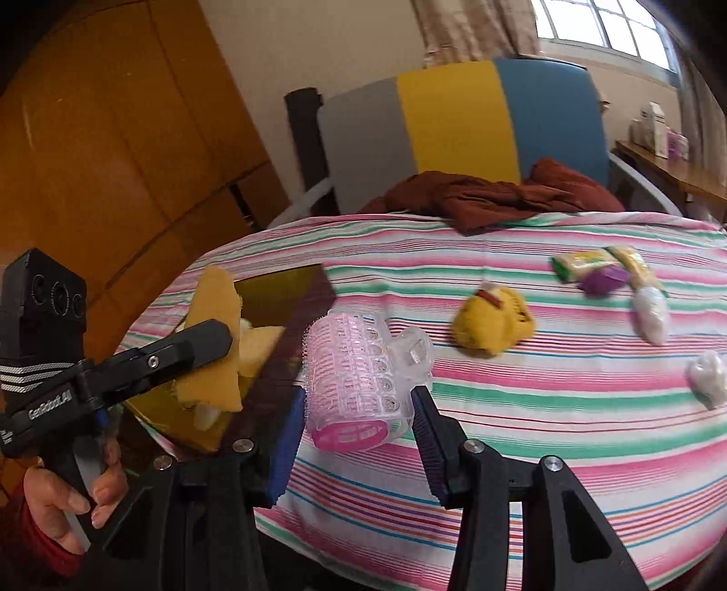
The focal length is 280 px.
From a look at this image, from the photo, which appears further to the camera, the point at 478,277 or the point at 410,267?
the point at 410,267

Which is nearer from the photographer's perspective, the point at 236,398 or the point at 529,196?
the point at 236,398

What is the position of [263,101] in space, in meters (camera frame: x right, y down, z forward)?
(-0.513, -1.192, 1.131)

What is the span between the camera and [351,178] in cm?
105.2

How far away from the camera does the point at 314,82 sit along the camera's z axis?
0.997m

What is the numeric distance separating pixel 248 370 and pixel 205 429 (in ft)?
0.321

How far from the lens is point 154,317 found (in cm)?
66.9

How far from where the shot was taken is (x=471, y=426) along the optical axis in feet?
0.640

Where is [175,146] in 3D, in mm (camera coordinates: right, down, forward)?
(-798, -755, 860)

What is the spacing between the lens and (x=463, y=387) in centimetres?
22.4

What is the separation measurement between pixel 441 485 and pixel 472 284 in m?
0.293

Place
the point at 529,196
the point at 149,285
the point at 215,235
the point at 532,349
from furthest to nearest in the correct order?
the point at 215,235 > the point at 149,285 > the point at 529,196 > the point at 532,349

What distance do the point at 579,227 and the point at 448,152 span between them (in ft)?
2.145

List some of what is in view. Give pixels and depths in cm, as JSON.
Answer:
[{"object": "amber bin", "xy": [277, 291], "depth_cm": 43.3}, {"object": "pink hair roller", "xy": [359, 387], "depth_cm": 10.8}, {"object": "yellow sock", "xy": [493, 325], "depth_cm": 21.4}]

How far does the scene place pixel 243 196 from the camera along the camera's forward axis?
4.077 ft

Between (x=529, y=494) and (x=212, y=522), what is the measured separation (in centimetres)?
8.6

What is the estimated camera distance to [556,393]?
0.186 meters

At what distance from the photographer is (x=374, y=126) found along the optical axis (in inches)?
34.72
